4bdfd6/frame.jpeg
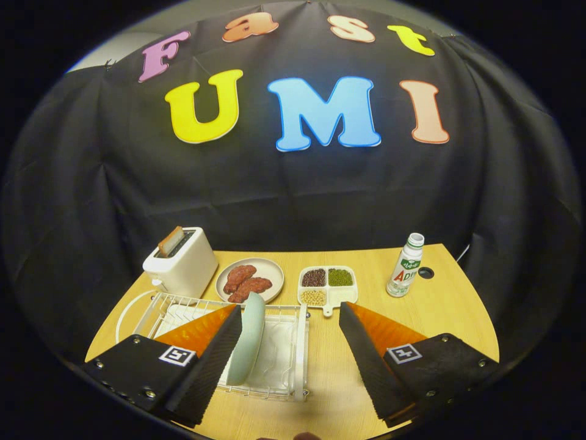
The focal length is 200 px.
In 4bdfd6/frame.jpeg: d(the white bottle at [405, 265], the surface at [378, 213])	34.3 centimeters
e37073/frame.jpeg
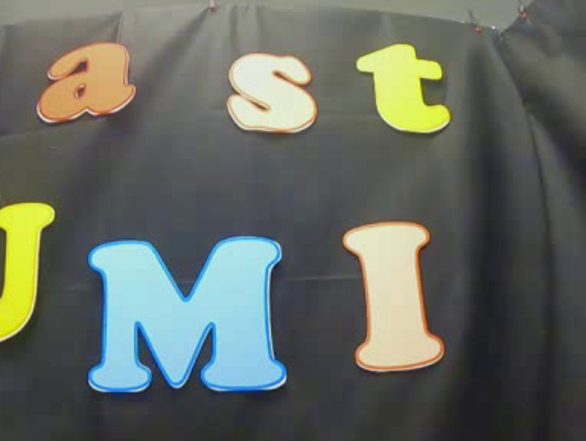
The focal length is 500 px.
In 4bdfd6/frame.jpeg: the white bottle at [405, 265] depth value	38.3 centimeters
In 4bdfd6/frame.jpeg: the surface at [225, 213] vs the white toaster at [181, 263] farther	the surface at [225, 213]
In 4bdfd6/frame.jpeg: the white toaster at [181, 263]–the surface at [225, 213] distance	32.3 centimeters
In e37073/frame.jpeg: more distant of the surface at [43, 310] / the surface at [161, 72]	the surface at [161, 72]
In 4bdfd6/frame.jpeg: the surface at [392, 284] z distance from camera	43.3 centimeters
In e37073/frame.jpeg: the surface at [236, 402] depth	78.5 centimeters
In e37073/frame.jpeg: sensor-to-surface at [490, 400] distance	81.0 centimeters
